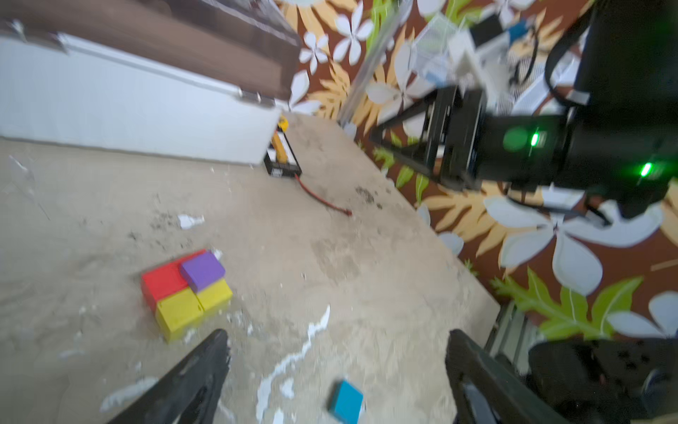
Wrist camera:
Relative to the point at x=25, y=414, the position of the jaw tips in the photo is higher.
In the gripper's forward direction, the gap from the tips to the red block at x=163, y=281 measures 11.6 cm.
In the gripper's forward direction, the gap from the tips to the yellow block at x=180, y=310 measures 9.9 cm.
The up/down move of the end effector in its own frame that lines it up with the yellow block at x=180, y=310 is 9.0 cm down.
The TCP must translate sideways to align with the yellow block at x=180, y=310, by 14.4 cm left.
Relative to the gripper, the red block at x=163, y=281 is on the left.
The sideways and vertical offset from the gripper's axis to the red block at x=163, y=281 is 16.5 cm left and 7.3 cm down.
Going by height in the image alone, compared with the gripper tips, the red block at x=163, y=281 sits higher.
